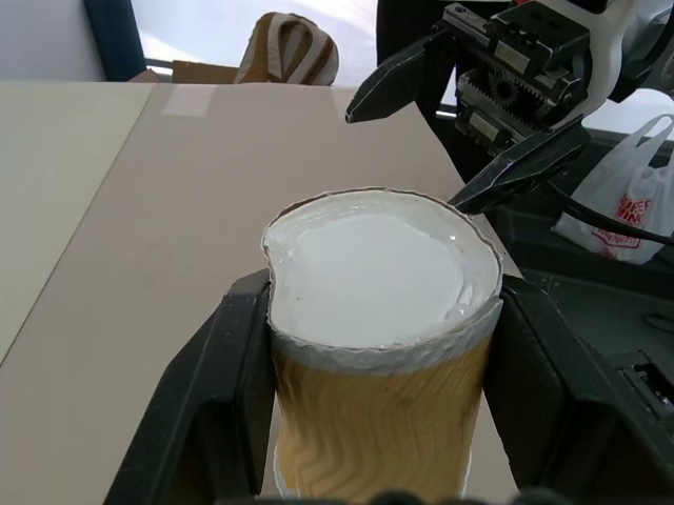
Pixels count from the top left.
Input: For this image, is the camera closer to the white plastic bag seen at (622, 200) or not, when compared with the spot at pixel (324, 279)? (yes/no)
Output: no
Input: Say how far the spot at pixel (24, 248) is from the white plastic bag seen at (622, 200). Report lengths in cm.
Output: 119.3
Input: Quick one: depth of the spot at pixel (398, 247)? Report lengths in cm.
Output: 9.1
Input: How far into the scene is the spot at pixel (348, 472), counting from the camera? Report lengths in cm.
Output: 8.3
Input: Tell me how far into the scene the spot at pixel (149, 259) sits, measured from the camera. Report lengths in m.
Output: 0.334
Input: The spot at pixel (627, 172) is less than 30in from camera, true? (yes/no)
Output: no
